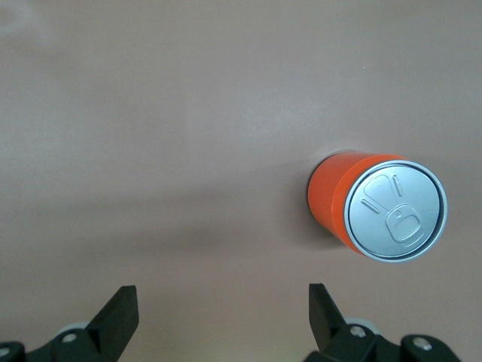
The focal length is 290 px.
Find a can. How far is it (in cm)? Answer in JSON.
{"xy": [382, 203], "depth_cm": 45.5}
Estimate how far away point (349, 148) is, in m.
0.637
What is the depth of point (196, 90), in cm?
61.5
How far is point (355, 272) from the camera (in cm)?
67.0
